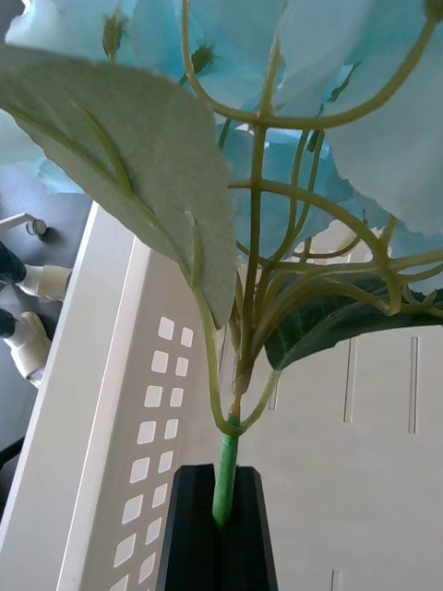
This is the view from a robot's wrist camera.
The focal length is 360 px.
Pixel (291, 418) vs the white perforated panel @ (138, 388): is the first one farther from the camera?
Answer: yes
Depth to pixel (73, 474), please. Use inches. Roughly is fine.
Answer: Pixel (73, 474) sits about 13 inches away.
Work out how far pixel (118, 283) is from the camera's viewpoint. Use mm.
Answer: About 381 millimeters.
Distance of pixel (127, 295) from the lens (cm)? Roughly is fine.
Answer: 25 centimeters or so.
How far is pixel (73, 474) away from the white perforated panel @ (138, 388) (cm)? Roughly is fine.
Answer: Best guess: 16 centimeters.
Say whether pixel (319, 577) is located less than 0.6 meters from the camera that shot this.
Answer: yes
